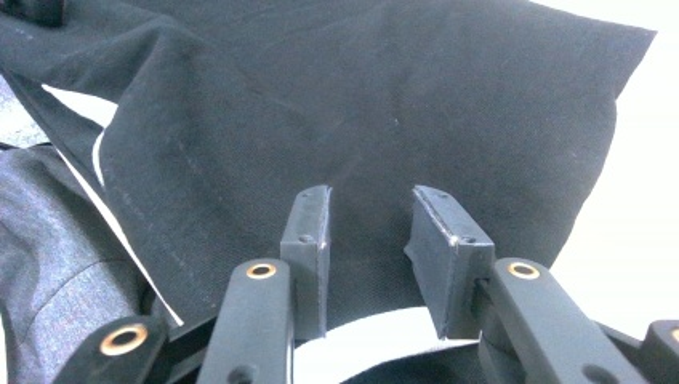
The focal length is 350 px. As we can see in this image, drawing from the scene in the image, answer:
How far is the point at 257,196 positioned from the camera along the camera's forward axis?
0.17m

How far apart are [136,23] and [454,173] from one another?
0.21 meters

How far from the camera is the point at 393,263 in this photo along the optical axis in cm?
16.2

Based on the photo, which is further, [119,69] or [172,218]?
[119,69]

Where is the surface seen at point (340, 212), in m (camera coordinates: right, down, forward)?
(0.001, 0.010, 0.169)

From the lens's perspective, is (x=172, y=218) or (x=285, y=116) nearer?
(x=172, y=218)

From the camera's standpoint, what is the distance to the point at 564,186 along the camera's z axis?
0.514 ft

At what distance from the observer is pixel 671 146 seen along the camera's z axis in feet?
0.48

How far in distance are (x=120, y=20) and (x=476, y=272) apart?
0.26 meters

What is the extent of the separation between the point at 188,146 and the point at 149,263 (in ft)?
0.20

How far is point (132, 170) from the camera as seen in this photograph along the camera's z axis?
175mm

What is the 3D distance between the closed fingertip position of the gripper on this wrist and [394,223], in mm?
58

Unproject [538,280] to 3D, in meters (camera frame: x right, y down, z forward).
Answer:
(0.038, 0.017, 0.067)

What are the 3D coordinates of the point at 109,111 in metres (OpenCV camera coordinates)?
(-0.134, -0.047, 0.203)

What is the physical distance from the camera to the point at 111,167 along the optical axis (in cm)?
17.6

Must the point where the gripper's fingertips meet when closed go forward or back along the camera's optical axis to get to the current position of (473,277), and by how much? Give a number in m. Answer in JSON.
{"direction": "back", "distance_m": 0.037}

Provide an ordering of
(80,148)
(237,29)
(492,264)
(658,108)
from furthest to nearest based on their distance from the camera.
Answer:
(237,29)
(80,148)
(658,108)
(492,264)

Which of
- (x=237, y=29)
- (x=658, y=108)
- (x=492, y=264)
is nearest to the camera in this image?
(x=492, y=264)

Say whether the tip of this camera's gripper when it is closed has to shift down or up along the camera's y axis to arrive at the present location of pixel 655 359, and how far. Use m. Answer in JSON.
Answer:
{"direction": "down", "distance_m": 0.021}

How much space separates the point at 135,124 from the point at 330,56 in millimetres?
113

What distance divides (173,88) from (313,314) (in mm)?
171

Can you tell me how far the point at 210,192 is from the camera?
0.575 ft

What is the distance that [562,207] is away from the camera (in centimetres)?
15.4

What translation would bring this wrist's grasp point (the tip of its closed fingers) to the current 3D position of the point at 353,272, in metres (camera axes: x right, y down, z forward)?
(-0.002, 0.031, 0.048)

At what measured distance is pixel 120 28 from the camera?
0.719ft

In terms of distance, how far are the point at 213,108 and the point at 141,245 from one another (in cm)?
8.1

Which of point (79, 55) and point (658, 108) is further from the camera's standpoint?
point (79, 55)
